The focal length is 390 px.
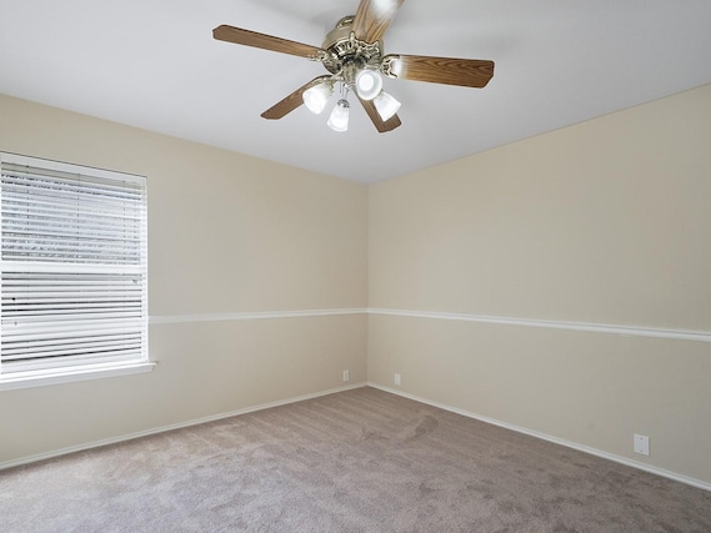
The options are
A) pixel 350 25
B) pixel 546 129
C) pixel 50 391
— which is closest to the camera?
pixel 350 25

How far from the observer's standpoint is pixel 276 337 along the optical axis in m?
4.03

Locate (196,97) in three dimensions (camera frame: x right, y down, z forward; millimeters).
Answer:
(-1102, -1168, 2631)

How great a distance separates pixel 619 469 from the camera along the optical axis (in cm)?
273

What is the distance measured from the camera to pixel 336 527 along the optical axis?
6.70ft

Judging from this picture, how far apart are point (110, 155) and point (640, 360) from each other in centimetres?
425

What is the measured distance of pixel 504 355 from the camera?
11.6 ft

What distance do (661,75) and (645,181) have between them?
699mm

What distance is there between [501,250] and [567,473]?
1817mm

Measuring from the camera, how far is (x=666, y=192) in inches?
107

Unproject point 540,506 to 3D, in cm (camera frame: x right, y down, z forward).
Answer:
(106, 138, 228)

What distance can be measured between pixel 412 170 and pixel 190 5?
2.93 meters

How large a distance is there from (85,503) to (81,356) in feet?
3.68

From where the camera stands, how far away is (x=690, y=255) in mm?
2626

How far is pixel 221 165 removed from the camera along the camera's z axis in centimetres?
364

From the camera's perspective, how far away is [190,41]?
6.64 feet

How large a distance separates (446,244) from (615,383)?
1.86m

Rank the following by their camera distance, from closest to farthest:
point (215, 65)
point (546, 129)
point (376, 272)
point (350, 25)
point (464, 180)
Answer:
point (350, 25), point (215, 65), point (546, 129), point (464, 180), point (376, 272)

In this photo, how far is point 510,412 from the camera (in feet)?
11.4

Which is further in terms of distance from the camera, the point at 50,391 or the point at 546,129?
the point at 546,129

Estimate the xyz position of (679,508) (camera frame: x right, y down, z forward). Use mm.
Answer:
(1843, 1384, 2295)

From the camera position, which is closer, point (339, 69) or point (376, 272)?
point (339, 69)
